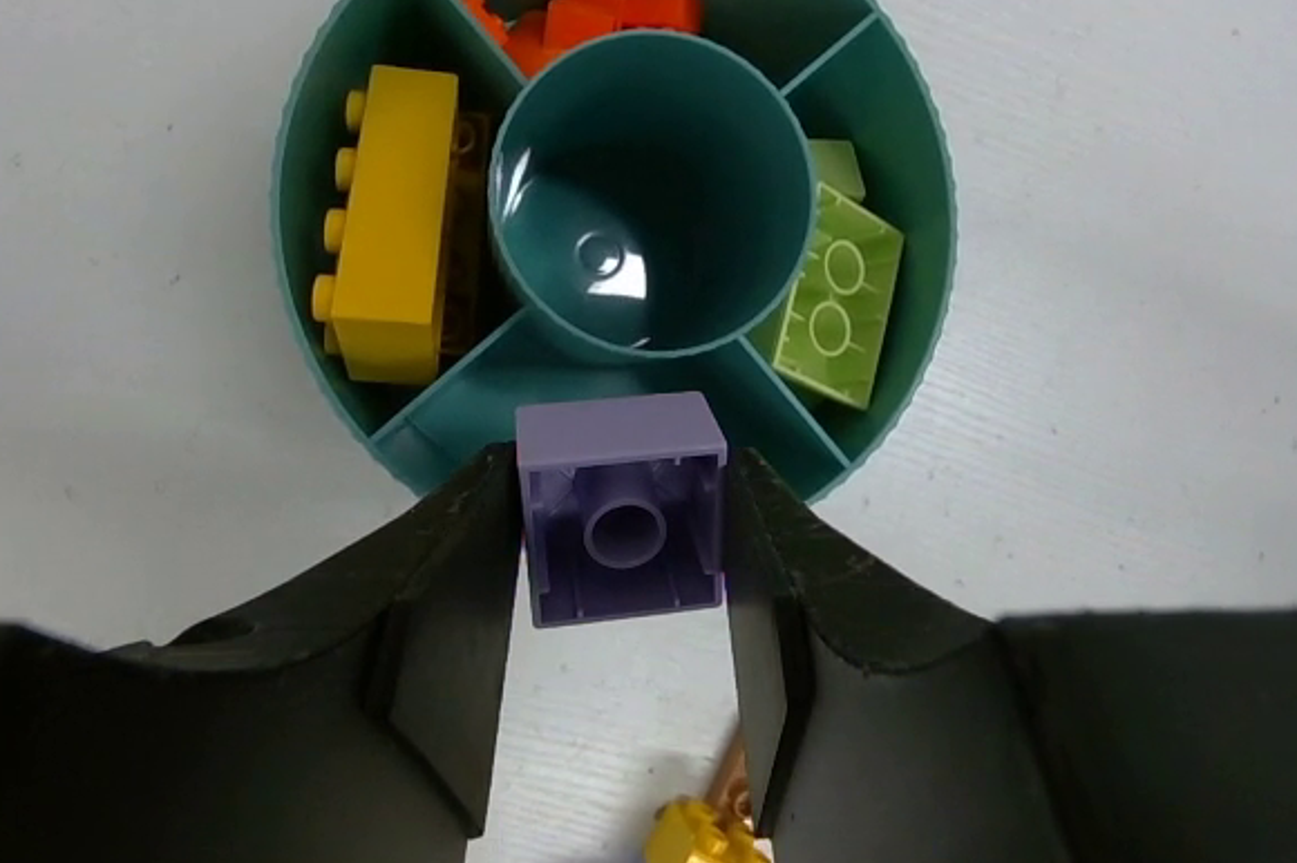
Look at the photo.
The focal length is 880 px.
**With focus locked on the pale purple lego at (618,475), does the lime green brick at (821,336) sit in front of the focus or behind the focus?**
Behind the focus

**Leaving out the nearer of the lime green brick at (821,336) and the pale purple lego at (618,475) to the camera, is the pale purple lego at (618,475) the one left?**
No

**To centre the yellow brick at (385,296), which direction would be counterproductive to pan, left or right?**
Right

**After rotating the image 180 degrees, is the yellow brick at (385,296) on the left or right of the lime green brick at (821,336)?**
Right

